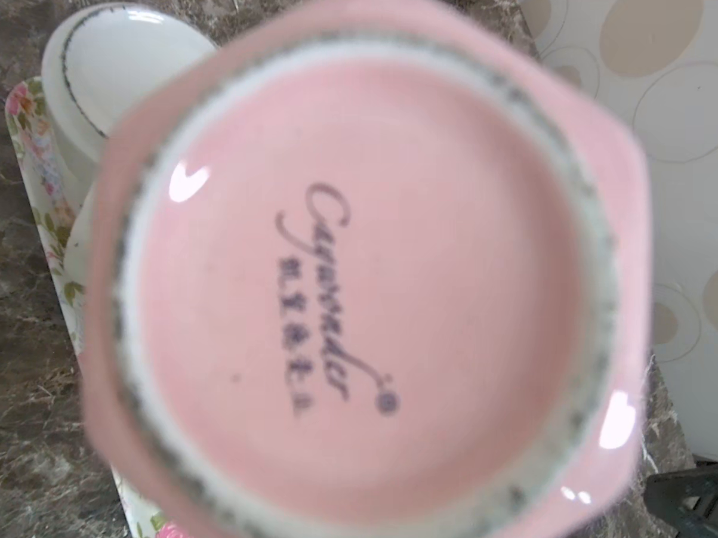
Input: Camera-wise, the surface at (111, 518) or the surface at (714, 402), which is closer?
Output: The surface at (111, 518) is nearer the lens.
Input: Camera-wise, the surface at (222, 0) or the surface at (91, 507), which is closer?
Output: The surface at (91, 507) is nearer the lens.
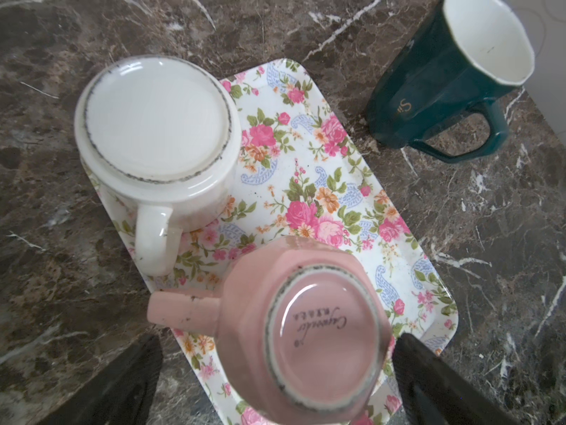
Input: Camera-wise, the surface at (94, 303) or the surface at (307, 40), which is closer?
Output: The surface at (94, 303) is nearer the lens.
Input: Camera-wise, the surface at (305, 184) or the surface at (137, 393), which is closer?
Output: The surface at (137, 393) is nearer the lens.
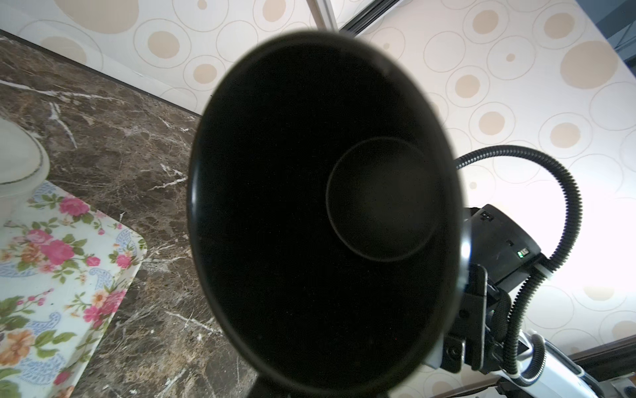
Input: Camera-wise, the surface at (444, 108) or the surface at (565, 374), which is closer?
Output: The surface at (565, 374) is nearer the lens.
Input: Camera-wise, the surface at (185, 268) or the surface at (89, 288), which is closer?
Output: The surface at (89, 288) is nearer the lens.
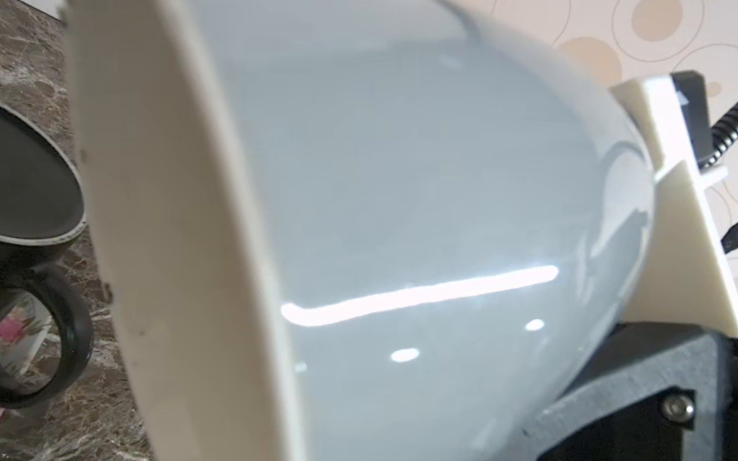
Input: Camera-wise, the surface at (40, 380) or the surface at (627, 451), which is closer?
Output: The surface at (627, 451) is nearer the lens.
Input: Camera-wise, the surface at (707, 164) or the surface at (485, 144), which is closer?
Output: The surface at (485, 144) is nearer the lens.
